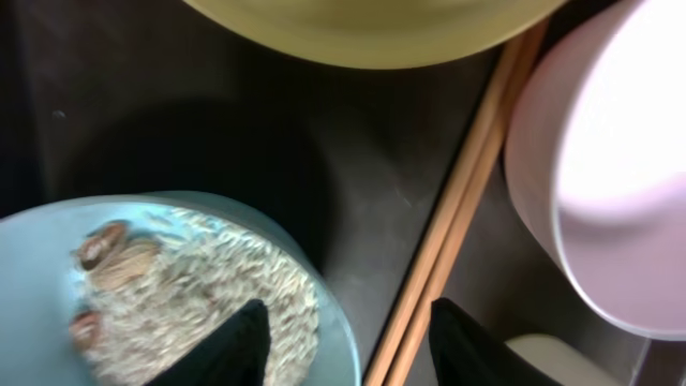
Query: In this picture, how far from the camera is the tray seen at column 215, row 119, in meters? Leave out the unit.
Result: 0.121
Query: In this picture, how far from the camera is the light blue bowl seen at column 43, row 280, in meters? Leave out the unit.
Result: 0.106
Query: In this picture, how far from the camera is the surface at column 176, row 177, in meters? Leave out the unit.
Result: 0.125
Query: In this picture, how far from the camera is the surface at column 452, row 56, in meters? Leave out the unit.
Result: 0.107
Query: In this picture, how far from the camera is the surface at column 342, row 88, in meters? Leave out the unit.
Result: 0.123
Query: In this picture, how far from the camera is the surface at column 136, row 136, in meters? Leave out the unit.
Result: 0.119
